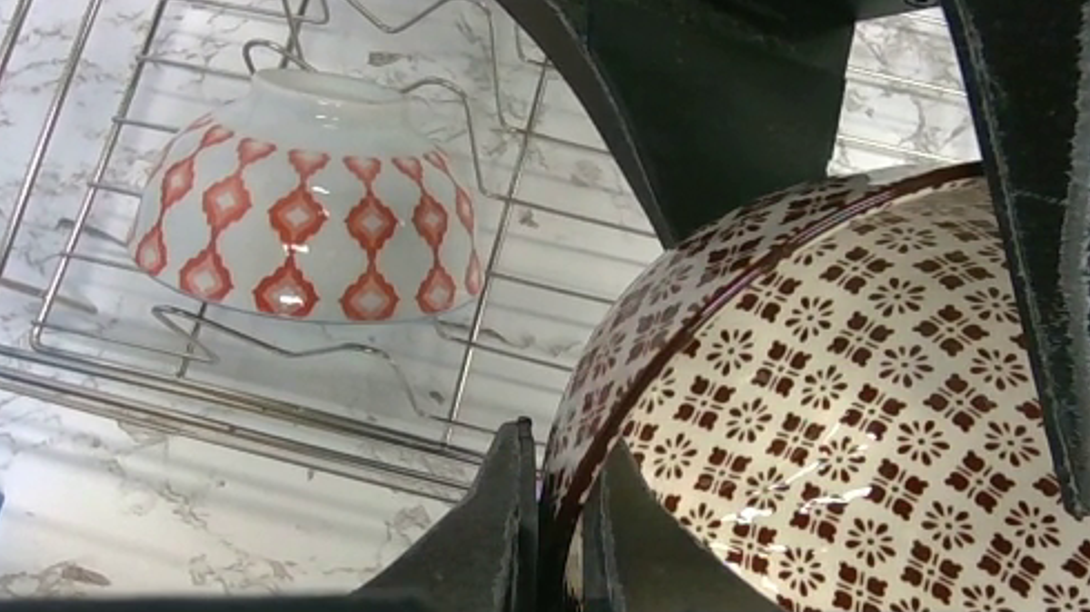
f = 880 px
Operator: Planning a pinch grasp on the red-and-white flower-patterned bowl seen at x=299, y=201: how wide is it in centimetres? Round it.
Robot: 10
